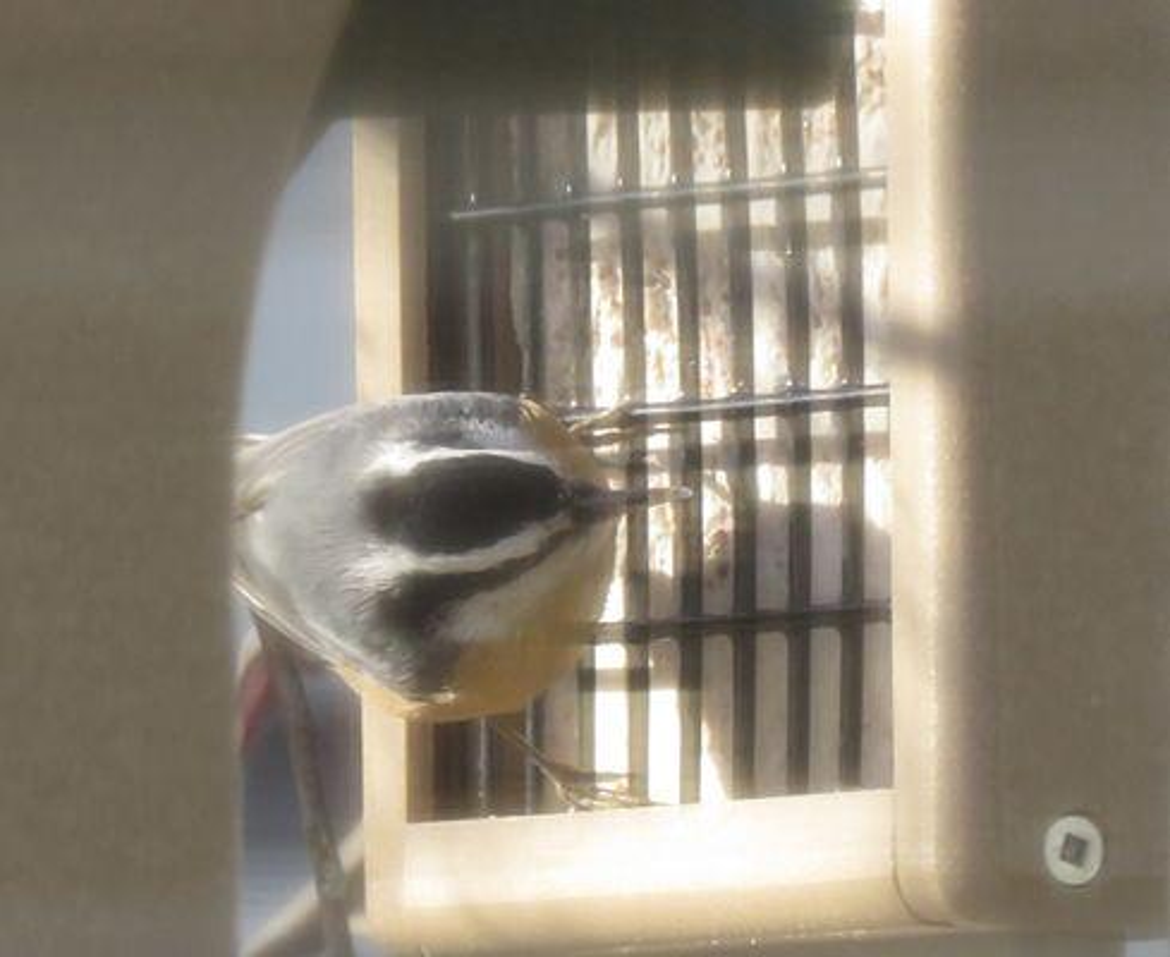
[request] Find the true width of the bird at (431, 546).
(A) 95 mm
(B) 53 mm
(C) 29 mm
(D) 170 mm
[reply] (B) 53 mm
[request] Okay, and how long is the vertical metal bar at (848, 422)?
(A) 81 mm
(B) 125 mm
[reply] (B) 125 mm
